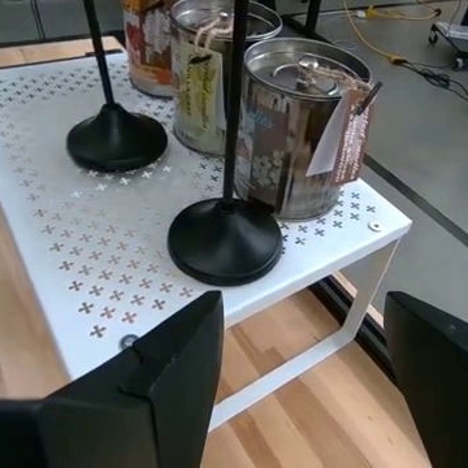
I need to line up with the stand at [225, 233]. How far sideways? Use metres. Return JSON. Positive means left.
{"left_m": 0.037}
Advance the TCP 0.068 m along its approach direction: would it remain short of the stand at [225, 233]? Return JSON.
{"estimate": true}
